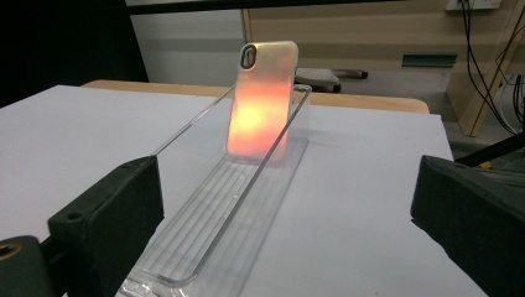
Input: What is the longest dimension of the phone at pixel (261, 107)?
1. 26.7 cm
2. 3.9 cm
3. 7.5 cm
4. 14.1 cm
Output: 4
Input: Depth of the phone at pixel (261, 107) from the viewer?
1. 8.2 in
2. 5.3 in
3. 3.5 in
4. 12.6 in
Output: 4
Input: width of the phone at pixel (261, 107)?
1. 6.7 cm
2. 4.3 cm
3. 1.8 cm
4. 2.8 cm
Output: 1
